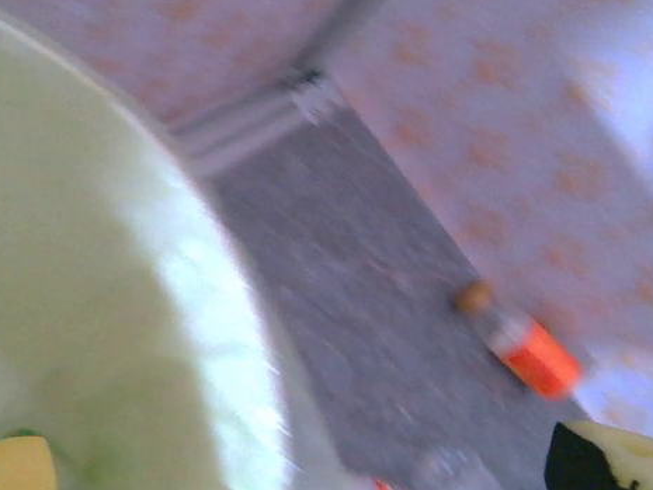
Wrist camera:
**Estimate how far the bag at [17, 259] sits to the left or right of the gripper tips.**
Left by 12.9 centimetres

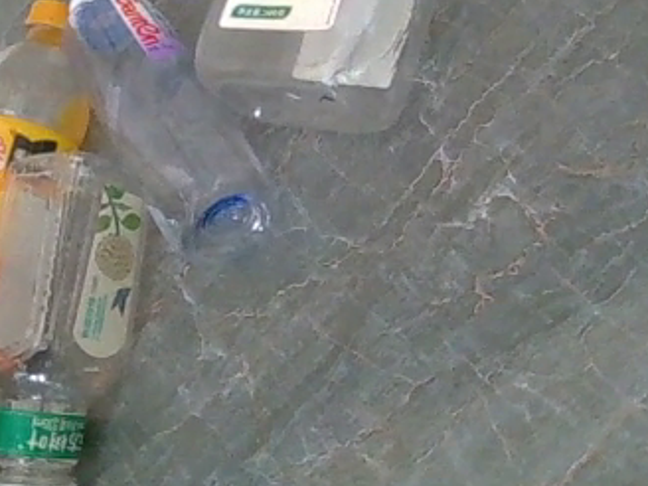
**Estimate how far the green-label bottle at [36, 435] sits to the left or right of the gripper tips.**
Left by 11.5 centimetres

